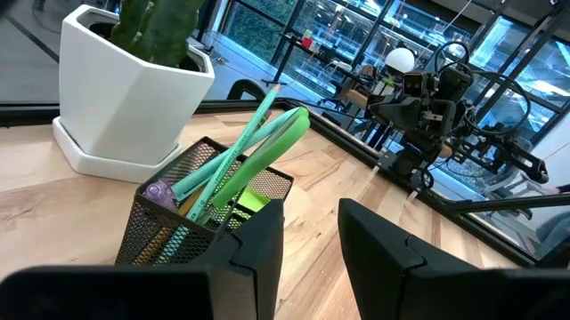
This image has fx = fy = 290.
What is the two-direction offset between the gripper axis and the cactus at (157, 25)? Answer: 13.1 centimeters left, 8.5 centimeters up
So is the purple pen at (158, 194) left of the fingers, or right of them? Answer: left
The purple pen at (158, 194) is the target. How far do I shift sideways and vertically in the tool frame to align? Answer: 9.4 centimeters left, 2.9 centimeters down
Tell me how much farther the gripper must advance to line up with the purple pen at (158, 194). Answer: 7.3 centimeters
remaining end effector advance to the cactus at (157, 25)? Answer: 19.5 centimeters
